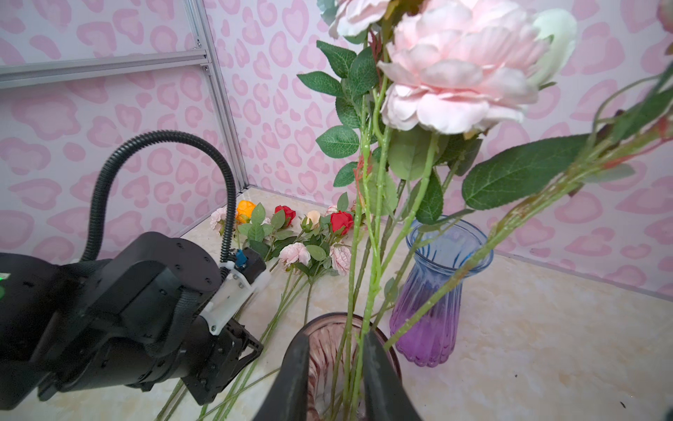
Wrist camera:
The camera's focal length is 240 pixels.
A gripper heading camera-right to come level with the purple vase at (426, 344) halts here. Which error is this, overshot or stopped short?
stopped short
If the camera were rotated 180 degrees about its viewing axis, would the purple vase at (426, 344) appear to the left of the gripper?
yes
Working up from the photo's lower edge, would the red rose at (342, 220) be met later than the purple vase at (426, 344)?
yes
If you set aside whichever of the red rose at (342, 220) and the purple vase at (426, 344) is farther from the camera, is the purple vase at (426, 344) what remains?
yes
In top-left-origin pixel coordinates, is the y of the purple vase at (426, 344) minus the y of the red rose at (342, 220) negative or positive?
positive
